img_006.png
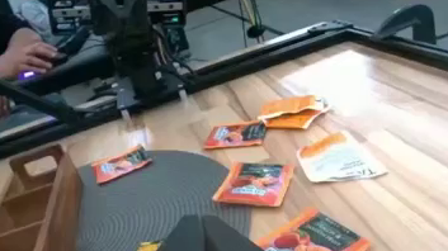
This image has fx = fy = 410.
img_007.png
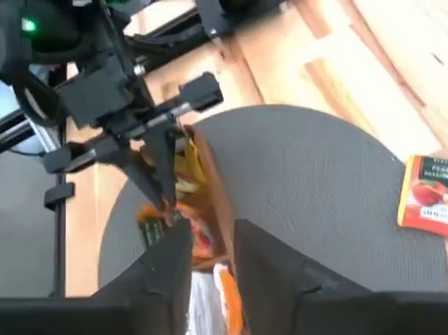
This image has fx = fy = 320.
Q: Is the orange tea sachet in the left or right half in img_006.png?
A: left
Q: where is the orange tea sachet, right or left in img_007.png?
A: right
